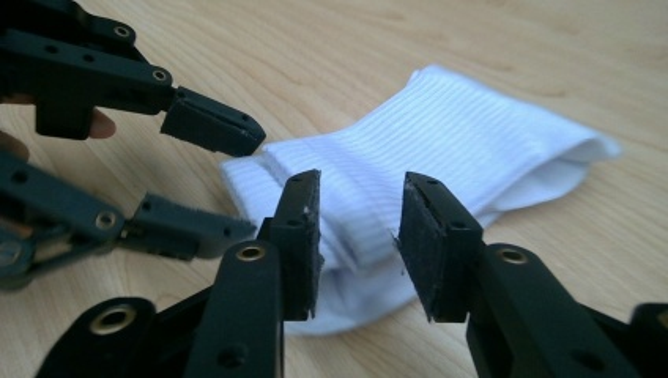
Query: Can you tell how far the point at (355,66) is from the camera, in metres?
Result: The point at (355,66) sits about 0.218 metres away.
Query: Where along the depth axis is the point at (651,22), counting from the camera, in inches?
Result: Somewhere near 8.6 inches.
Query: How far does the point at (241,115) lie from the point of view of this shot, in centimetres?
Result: 15.0 centimetres, roughly.
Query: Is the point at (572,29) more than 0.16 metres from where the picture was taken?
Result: Yes
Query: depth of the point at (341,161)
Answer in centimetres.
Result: Somewhere near 14.2 centimetres.
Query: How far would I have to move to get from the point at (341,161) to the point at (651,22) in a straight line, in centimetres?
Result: Best guess: 23.5 centimetres.
